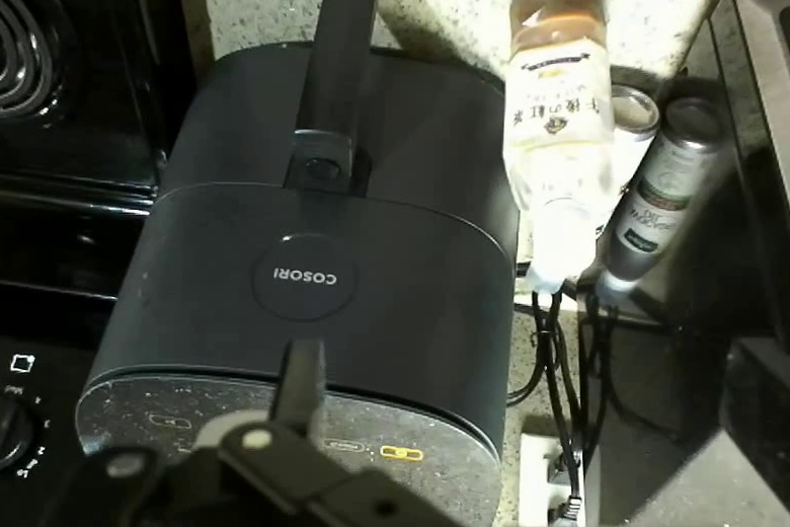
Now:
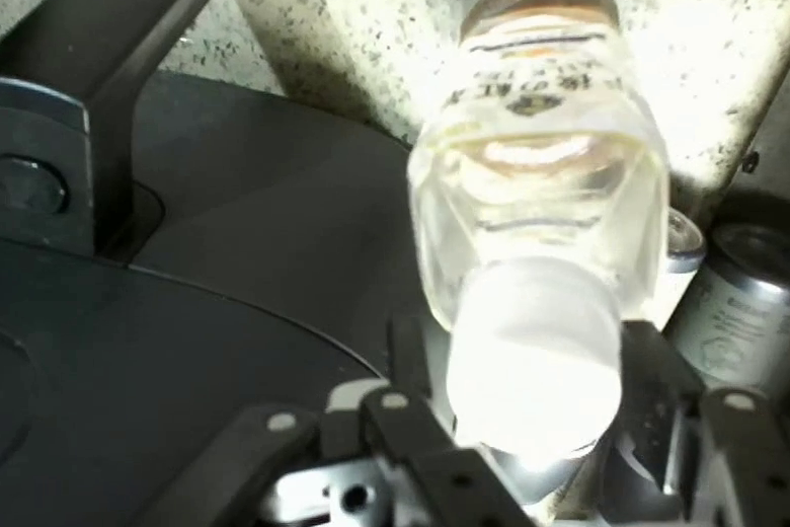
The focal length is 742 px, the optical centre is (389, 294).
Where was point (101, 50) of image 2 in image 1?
[346, 102]
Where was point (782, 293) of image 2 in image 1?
[701, 147]
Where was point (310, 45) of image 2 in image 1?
[414, 18]
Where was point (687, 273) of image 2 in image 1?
[648, 139]
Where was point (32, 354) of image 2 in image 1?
[345, 245]
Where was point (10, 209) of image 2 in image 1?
[312, 177]
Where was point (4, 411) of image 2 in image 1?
[347, 271]
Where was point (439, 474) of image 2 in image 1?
on the gripper
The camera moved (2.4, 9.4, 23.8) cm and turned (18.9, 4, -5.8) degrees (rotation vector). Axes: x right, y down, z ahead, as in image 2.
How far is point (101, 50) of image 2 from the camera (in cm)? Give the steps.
Same point in image 1: (346, 102)
Lens distortion: small
Without the rotation = (346, 102) rotated by (-18.9, -4, 5.8) degrees = (302, 344)
Shift in y = 344 − 50 = 294 px
Pixels from centre = 344 − 294 = 50 px
Depth = (focal length × move down − pixels from centre × move ahead) ÷ shift = (742 × 9.4 − 50 × 23.8) ÷ 294 = (6974.8 − 1190) ÷ 294 = 5784.8 ÷ 294 = 19.7 cm
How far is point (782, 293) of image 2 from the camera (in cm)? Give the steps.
Same point in image 1: (701, 147)
Lens distortion: small
Without the rotation = (701, 147) rotated by (-18.9, -4, 5.8) degrees = (641, 423)
Shift in x = 641 − 782 = -141 px
Pixels from centre = 641 − 389 = 252 px
Depth = (focal length × move right − pixels from centre × move ahead) ÷ shift = (742 × 2.4 − 252 × 23.8) ÷ (-141) = (1780.8 − 5997.6) ÷ (-141) = -4216.8 ÷ (-141) = 29.9 cm
